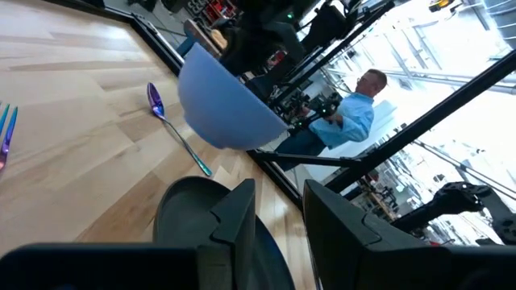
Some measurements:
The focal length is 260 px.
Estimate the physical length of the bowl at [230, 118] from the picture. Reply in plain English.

Roughly 11.2 cm.

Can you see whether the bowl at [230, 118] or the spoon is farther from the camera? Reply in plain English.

The spoon lies farther out.

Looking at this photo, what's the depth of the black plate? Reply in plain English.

Looks like 38.7 cm.

